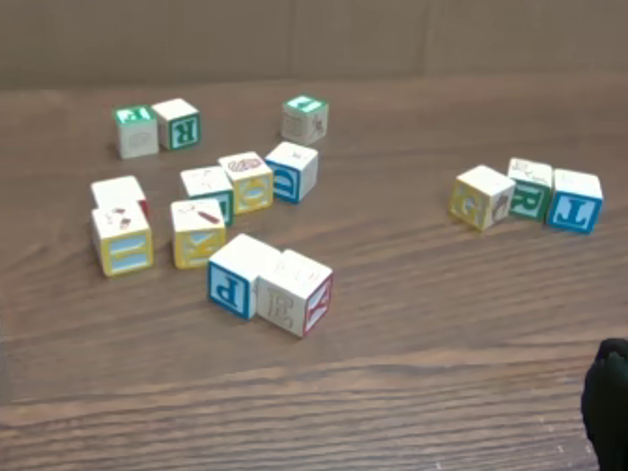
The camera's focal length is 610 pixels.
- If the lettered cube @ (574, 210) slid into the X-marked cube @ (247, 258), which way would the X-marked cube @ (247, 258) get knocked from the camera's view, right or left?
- Left.
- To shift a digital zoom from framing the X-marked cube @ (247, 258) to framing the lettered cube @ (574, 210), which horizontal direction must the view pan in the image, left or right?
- Right.
